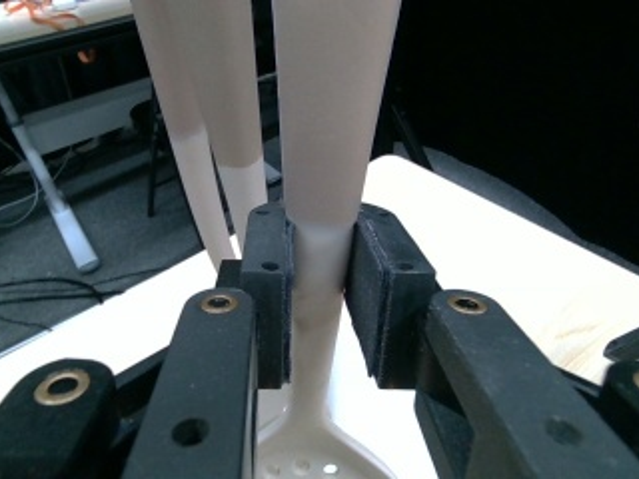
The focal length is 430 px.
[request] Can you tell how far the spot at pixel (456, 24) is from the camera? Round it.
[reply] Around 1.3 m
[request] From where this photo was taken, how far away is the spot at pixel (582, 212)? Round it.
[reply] Around 1.3 m
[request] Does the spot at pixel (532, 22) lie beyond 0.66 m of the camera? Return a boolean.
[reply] True
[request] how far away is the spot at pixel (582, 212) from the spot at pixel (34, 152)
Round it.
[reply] Around 1.7 m
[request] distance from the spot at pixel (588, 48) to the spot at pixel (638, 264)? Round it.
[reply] Around 0.6 m
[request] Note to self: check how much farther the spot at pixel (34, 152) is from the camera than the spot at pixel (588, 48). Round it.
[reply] Around 0.3 m
